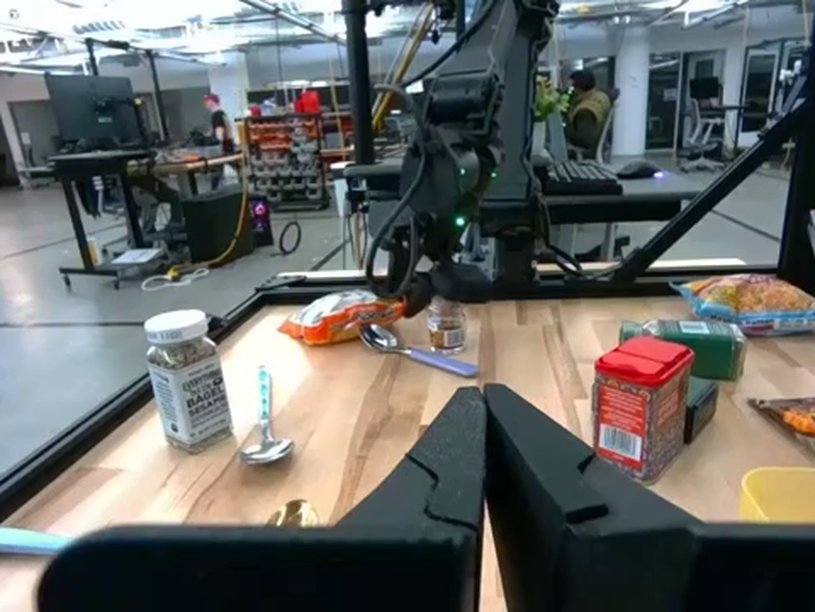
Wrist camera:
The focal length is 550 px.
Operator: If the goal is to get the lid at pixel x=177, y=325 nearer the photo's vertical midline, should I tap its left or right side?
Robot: left
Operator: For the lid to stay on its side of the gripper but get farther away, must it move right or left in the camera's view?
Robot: left
